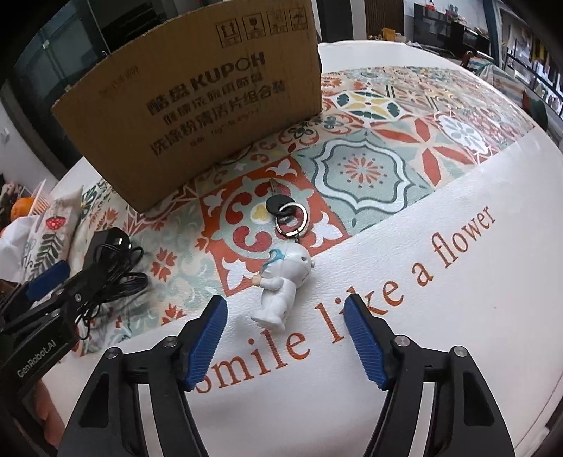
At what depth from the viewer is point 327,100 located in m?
0.234

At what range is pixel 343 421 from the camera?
8.9 centimetres

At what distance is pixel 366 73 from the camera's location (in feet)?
0.914

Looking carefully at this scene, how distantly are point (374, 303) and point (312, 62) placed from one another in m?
0.216

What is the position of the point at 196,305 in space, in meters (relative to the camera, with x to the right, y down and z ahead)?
(-0.061, 0.043, 0.136)

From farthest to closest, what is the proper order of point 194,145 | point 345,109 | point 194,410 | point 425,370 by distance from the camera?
1. point 345,109
2. point 194,145
3. point 194,410
4. point 425,370

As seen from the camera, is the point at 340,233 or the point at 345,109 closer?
the point at 340,233

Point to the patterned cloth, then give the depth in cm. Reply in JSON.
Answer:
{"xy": [355, 169], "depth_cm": 16.9}

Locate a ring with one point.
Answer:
(292,220)

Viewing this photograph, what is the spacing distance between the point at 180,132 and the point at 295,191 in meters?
0.111

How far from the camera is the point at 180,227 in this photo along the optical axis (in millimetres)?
170

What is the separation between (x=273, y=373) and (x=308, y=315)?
0.041 meters

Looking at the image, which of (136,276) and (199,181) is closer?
(136,276)

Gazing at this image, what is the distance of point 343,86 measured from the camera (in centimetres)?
25.4

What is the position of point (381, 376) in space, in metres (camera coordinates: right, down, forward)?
(0.035, 0.048, 0.061)

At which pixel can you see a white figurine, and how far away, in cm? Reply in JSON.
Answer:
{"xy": [282, 281], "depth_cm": 10.8}

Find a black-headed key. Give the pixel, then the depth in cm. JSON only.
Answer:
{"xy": [278, 204], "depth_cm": 15.7}

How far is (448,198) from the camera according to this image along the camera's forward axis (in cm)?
14.2

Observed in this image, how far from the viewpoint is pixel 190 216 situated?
0.175 metres

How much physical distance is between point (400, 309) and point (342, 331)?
0.126 feet

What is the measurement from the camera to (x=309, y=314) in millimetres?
123
